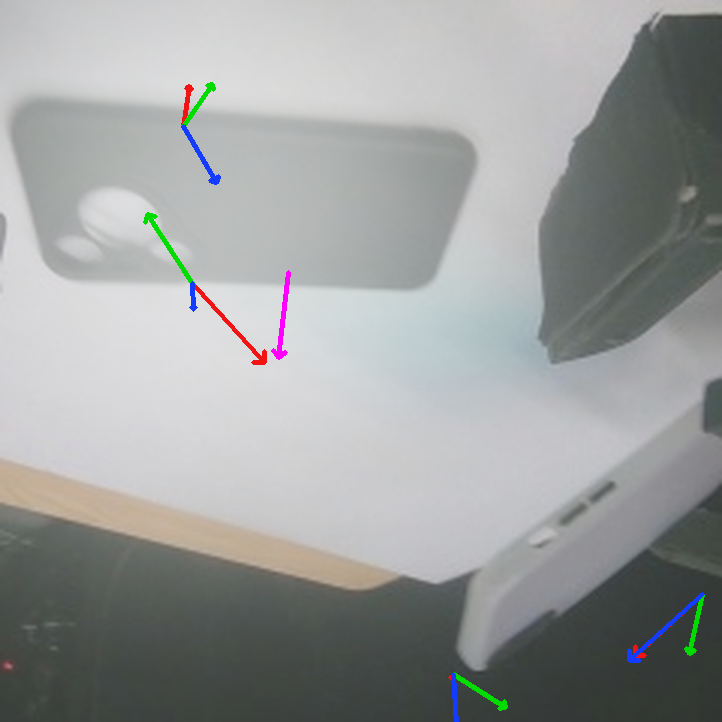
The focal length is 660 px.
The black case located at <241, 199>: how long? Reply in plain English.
The actual length of the black case located at <241, 199> is close to 16.1 cm.
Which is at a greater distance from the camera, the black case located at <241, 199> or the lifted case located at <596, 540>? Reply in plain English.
Given the black case located at <241, 199> and the lifted case located at <596, 540>, the farther one from the lens is the black case.
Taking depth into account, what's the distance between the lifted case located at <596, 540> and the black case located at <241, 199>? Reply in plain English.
Between the lifted case located at <596, 540> and the black case located at <241, 199>, the distance is 17.1 cm.
